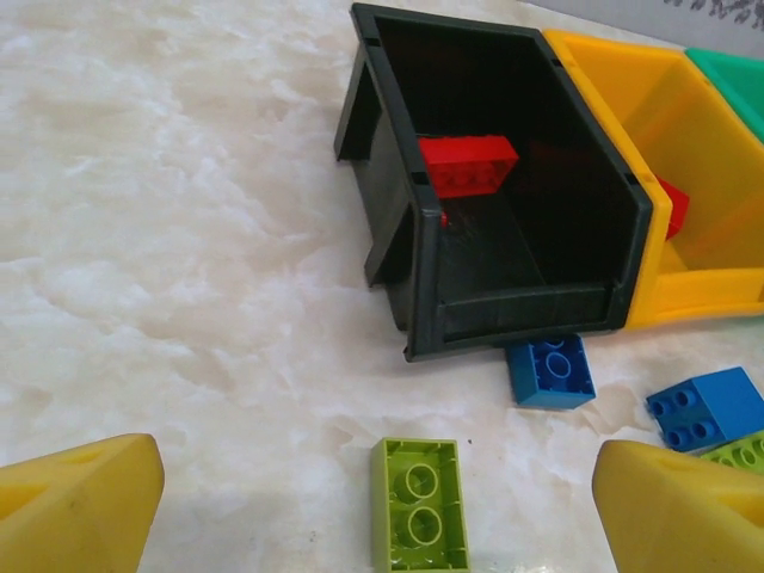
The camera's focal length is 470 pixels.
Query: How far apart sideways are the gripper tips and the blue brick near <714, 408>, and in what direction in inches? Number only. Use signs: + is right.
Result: 6.5
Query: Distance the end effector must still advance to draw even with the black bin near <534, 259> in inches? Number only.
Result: 7.8
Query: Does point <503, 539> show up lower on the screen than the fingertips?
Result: yes
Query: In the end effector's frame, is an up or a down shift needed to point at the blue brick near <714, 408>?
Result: down
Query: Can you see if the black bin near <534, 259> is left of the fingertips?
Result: no
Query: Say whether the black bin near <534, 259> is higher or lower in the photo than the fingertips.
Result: higher
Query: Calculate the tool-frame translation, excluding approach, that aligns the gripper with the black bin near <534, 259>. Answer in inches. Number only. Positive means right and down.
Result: [3.8, 1.5]
